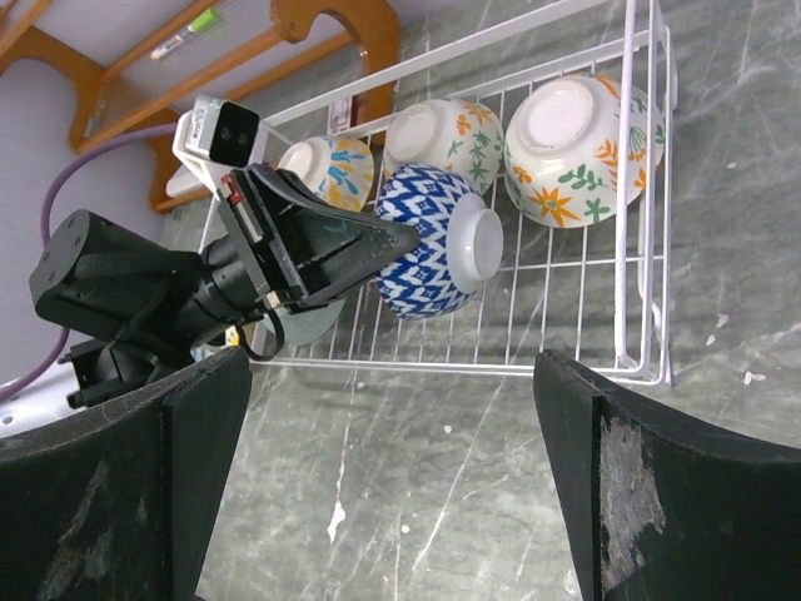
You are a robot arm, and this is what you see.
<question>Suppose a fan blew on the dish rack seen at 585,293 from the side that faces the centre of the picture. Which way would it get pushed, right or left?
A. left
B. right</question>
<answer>B. right</answer>
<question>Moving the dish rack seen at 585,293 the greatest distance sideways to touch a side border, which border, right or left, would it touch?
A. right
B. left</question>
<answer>B. left</answer>
